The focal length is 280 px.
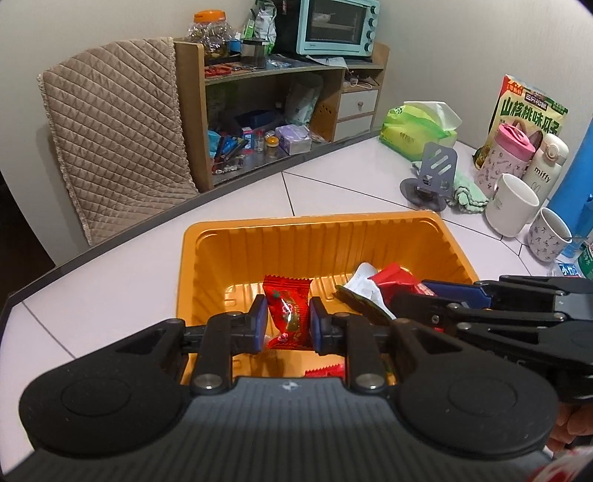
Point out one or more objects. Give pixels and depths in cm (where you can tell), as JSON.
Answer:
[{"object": "green tissue pack", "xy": [417, 130], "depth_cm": 47.2}, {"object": "white table", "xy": [122, 274], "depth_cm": 27.8}, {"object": "red strawberry-print candy", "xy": [287, 310], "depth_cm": 14.8}, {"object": "snack bag", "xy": [530, 111]}, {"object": "white wrapper", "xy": [365, 284]}, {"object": "quilted chair", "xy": [115, 141], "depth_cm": 70.2}]

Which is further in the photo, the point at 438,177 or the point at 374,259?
the point at 438,177

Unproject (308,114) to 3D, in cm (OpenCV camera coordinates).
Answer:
(8.1, -52.2, 112.5)

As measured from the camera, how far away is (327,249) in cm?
28.1

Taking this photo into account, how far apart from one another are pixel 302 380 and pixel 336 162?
455 mm

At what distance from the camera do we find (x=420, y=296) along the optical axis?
15.4 centimetres

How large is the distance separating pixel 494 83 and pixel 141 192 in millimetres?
1406

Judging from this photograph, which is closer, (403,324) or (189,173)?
(403,324)

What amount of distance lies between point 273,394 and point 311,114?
1.237m

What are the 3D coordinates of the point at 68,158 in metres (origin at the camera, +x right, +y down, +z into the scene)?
(-0.666, -0.229, 0.611)

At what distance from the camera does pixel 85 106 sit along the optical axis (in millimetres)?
573

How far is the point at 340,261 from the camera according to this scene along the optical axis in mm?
294

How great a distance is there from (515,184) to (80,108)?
41.92 inches

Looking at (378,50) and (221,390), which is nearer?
(221,390)

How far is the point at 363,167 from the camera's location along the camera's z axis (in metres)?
0.474

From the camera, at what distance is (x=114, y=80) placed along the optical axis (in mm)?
595

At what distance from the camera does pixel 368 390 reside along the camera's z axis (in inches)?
2.21

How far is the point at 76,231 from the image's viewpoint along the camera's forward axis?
0.997m
